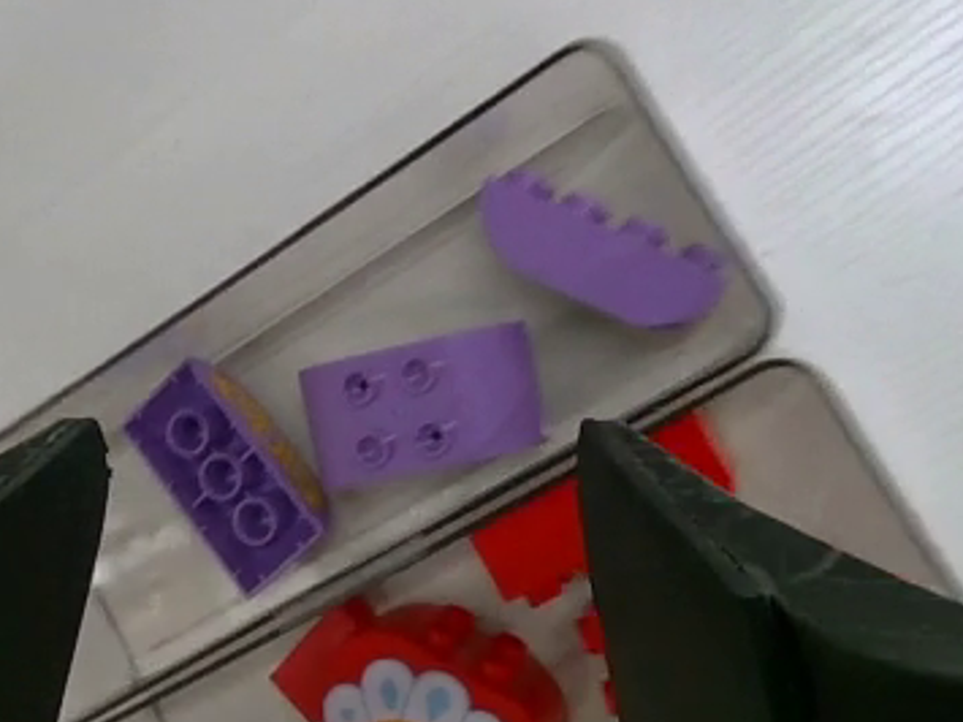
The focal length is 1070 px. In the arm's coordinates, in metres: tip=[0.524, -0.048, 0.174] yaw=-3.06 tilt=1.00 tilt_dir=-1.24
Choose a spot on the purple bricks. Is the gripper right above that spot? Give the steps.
Purple bricks: pixel (421, 403)
Where the gripper would land: (527, 422)
Offset right in the picture ≈ -0.024 m
Offset up in the picture ≈ 0.005 m
Picture right, in the arm's axes = (cos(yaw), sin(yaw)) = (cos(-3.06), sin(-3.06)) = (-0.997, -0.082)
Picture up, in the arm's axes = (-sin(yaw), cos(yaw)) = (0.082, -0.997)
Move = offset right × picture right + offset up × picture up = -0.024 × (-0.997, -0.082) + 0.005 × (0.082, -0.997) = (0.024, -0.003) m
Goal = tip + move = (0.524, -0.048) + (0.024, -0.003) = (0.548, -0.051) m
Distance to move = √(0.024² + (-0.003)²) = 0.024 m
Lined up (within 0.02 m)? 0.024 ≥ 0.02, so no
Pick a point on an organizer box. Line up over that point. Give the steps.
Organizer box: pixel (595, 61)
Where the gripper would land: (527, 422)
Offset right in the picture ≈ 0.014 m
Offset up in the picture ≈ 0.096 m
Picture right, in the arm's axes = (cos(yaw), sin(yaw)) = (cos(-3.06), sin(-3.06)) = (-0.997, -0.082)
Picture up, in the arm's axes = (-sin(yaw), cos(yaw)) = (0.082, -0.997)
Move = offset right × picture right + offset up × picture up = 0.014 × (-0.997, -0.082) + 0.096 × (0.082, -0.997) = (-0.006, -0.097) m
Goal = tip + move = (0.524, -0.048) + (-0.006, -0.097) = (0.518, -0.145) m
Distance to move = √((-0.006)² + (-0.097)²) = 0.097 m
Lined up already (within 0.02 m)? 0.097 ≥ 0.02, so no
